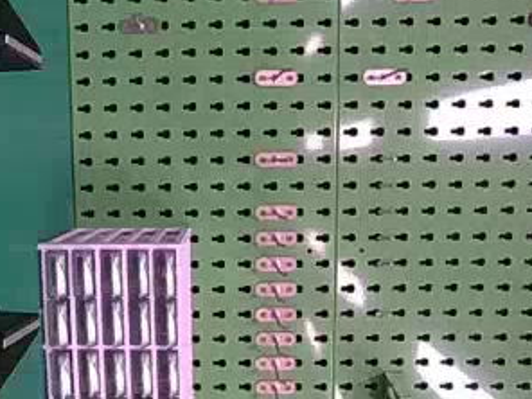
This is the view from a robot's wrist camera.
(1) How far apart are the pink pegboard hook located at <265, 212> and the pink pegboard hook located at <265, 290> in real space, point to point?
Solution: Taking depth into account, the pink pegboard hook located at <265, 212> and the pink pegboard hook located at <265, 290> are 151 millimetres apart.
